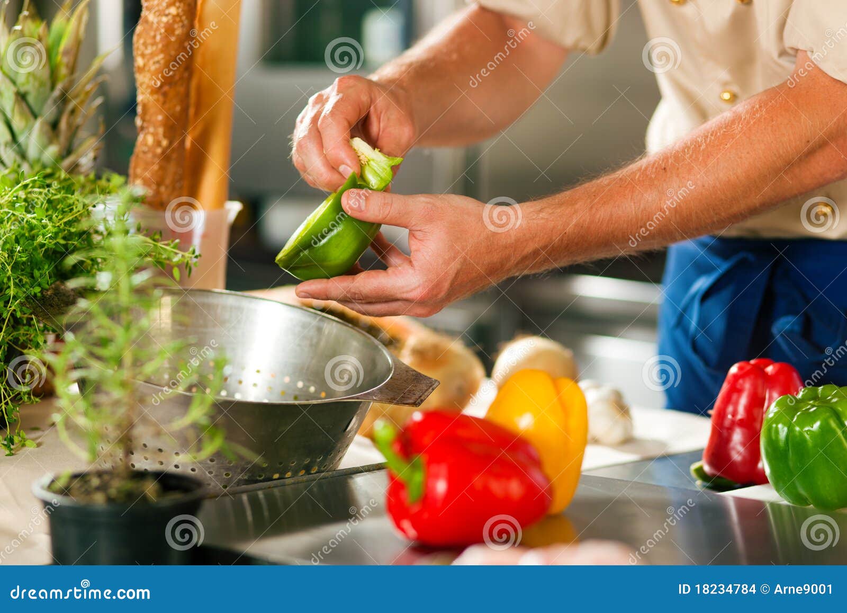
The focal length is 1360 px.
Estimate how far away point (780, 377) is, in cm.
116.5
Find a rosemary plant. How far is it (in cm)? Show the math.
Pixel: (125, 353)
Edge pixels: (125, 195), (129, 472)
Size in the image = √((129 - 125)² + (472 - 195)²) = 277 px
Physical size ≈ 17.6 cm
Distance = focal length · physical size / size in the image = 1360 · 17.6 / 277 = 86.4 cm
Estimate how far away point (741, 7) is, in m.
1.381
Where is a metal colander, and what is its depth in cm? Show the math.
Pixel: (266, 387)
Edge pixels: (139, 397), (434, 379)
Size in the image = √((434 - 139)² + (397 - 379)²) = 296 px
Physical size ≈ 24.0 cm
Distance = focal length · physical size / size in the image = 1360 · 24.0 / 296 = 110.3 cm
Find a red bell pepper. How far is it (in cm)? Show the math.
Pixel: (460, 478)
Edge pixels: (387, 464), (550, 497)
Size in the image = √((550 - 387)² + (497 - 464)²) = 166 px
Physical size ≈ 10.8 cm
Distance = focal length · physical size / size in the image = 1360 · 10.8 / 166 = 88.5 cm
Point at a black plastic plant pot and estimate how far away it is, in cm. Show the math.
Pixel: (125, 525)
Edge pixels: (51, 529), (198, 522)
Size in the image = √((198 - 51)² + (529 - 522)²) = 147 px
Physical size ≈ 8.5 cm
Distance = focal length · physical size / size in the image = 1360 · 8.5 / 147 = 78.6 cm
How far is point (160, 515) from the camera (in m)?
0.785
